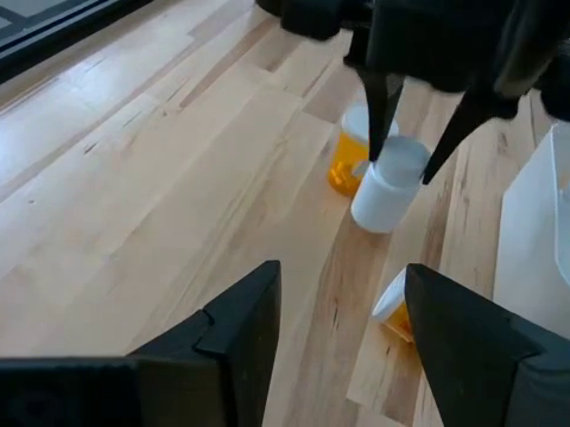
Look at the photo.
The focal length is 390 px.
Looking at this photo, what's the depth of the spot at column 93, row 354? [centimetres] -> about 22.7 centimetres
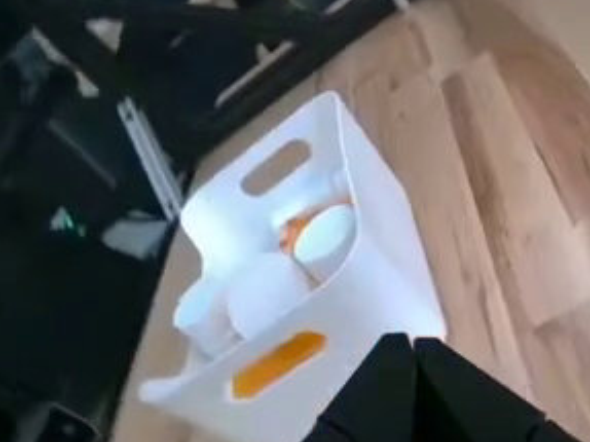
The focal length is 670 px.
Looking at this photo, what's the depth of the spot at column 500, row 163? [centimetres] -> about 39.6 centimetres
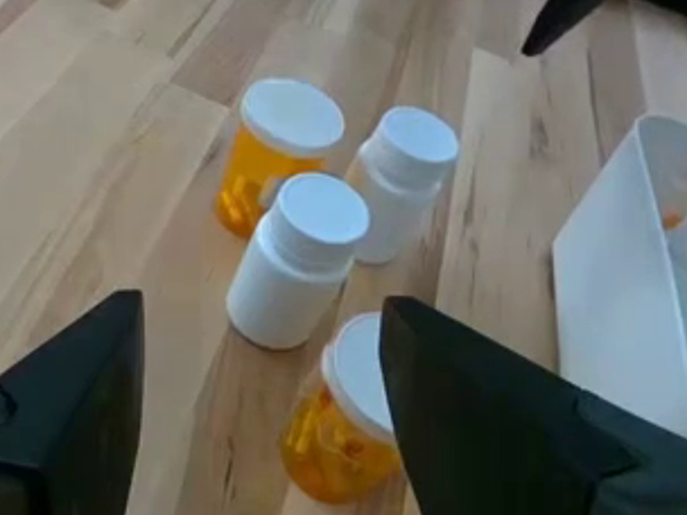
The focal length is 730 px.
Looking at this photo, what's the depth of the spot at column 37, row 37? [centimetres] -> about 38.2 centimetres
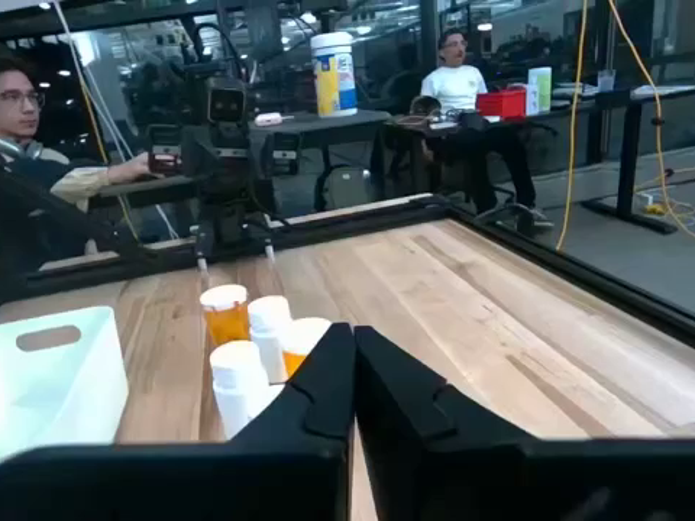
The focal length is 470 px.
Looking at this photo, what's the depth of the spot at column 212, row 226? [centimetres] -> about 75.5 centimetres
